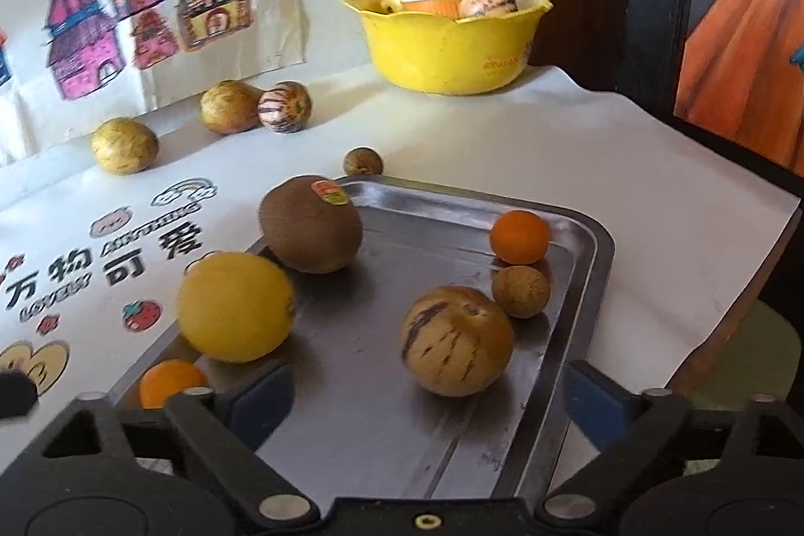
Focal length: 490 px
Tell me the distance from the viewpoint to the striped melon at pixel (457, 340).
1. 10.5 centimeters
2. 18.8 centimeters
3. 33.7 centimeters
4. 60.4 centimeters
2.

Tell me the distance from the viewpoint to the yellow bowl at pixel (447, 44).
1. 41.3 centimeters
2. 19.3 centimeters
1.

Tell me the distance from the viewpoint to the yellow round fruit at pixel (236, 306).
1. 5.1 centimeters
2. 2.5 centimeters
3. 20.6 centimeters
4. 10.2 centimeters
3.

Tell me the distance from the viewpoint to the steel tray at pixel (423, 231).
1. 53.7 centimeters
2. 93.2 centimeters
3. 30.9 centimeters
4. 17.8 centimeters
3.

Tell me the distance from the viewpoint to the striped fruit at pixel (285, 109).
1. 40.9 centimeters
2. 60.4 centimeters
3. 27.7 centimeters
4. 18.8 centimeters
1.

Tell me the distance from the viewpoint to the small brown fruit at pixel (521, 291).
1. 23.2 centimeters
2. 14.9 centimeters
1.

